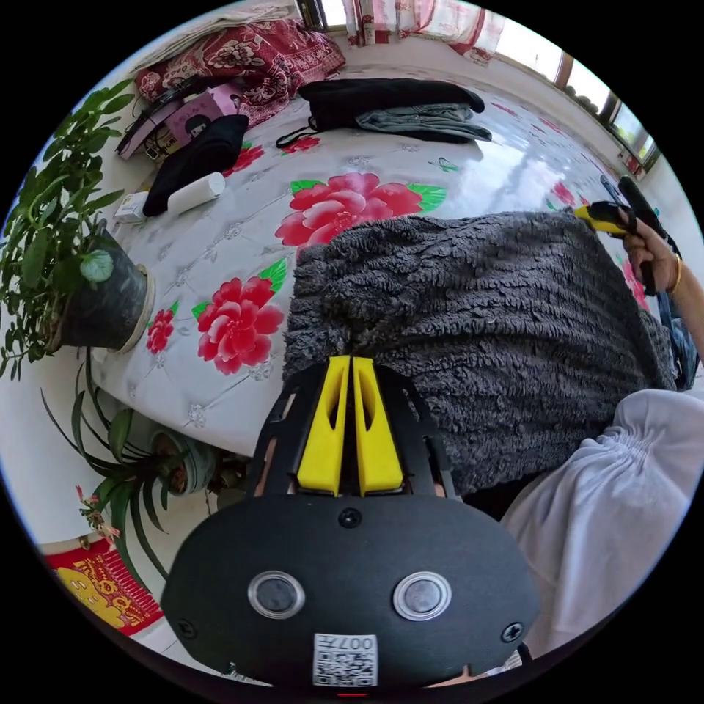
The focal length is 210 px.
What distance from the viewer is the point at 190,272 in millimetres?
241

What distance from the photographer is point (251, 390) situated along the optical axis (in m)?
0.20

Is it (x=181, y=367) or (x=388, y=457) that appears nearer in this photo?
(x=388, y=457)

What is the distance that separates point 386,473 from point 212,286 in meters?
0.30

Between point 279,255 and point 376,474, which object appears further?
point 279,255

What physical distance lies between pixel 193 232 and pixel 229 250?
0.12 m

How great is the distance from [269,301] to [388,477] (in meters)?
0.22

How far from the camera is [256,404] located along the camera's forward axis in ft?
0.66

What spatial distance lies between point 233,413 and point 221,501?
777 millimetres

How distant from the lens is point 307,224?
22.9 cm

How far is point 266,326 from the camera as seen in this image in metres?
0.21

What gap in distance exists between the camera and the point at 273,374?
0.20 meters

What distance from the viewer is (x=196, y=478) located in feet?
1.63

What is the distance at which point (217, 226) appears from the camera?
9.71 inches

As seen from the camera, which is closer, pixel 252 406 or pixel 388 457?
pixel 388 457

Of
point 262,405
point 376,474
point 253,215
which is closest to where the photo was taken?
point 376,474

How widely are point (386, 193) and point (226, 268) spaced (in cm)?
24.0

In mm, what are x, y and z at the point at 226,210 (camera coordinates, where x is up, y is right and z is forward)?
(245, -212, 250)

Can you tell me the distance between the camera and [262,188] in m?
0.25

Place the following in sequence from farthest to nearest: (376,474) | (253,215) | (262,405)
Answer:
(253,215), (262,405), (376,474)

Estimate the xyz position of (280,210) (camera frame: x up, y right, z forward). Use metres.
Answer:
(0.209, -0.104, 0.237)

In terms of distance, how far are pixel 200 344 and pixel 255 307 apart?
0.296 ft

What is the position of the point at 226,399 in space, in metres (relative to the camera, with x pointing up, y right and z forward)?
(-0.047, -0.144, 0.204)
